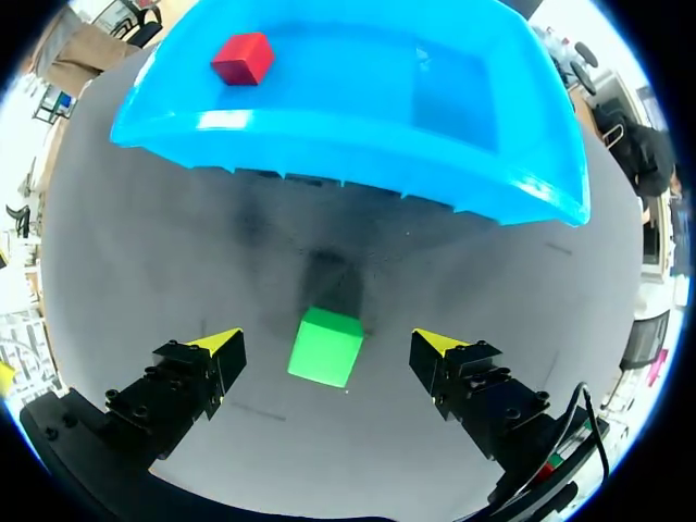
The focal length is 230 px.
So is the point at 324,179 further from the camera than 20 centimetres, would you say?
No
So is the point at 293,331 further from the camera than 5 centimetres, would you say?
Yes
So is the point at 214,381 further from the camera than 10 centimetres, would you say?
No
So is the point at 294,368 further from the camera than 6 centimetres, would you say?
Yes
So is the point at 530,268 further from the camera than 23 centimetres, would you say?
No
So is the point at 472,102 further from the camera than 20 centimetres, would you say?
No
